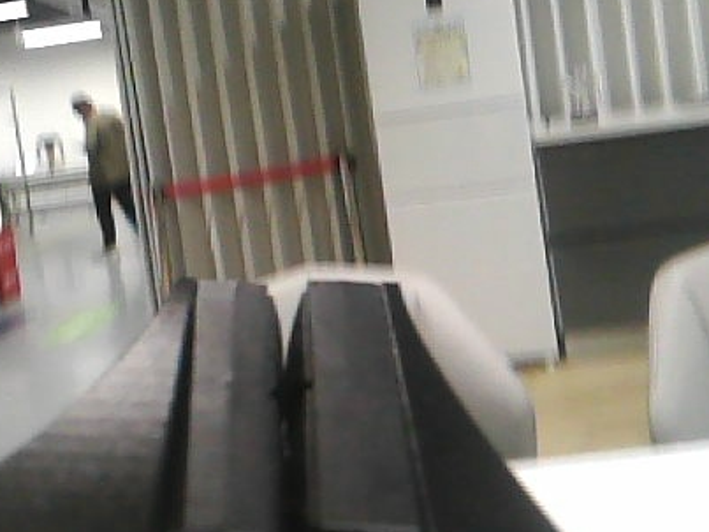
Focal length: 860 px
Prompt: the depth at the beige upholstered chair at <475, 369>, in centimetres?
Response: 113.8 centimeters

